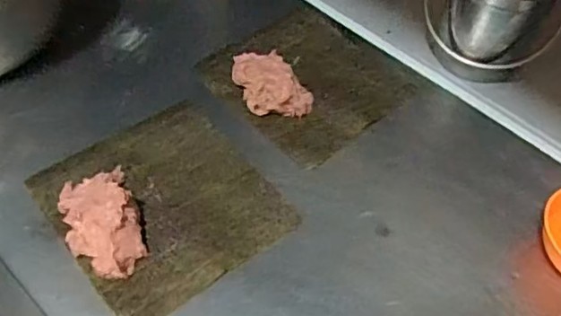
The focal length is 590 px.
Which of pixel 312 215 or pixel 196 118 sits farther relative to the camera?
pixel 196 118

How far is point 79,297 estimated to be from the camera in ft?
1.62

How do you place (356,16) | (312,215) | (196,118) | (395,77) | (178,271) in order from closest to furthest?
(178,271)
(312,215)
(196,118)
(395,77)
(356,16)

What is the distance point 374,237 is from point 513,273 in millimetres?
130

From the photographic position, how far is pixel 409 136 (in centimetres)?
64.4

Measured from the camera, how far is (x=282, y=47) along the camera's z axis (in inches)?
28.64

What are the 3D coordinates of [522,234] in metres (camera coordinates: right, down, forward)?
(0.231, 0.073, 0.565)

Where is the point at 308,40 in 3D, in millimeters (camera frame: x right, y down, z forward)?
(35, -147, 741)

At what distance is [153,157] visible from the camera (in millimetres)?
594

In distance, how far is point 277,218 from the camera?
56.2 cm

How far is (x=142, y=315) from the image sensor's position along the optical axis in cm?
49.0

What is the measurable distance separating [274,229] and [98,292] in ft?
0.54

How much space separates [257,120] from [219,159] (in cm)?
7.3

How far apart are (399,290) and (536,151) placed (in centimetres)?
24.4

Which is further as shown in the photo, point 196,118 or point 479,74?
point 479,74

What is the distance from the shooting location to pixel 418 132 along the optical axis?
0.65 metres

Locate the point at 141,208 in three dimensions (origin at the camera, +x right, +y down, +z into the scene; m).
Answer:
(-0.131, 0.048, 0.556)

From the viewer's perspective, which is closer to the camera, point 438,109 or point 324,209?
point 324,209

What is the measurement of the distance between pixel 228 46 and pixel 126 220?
289 millimetres

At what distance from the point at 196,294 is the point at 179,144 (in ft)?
0.55

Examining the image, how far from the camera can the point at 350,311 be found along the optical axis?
51.1 centimetres

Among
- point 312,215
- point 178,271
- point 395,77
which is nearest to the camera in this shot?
point 178,271

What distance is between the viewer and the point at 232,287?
1.683 ft
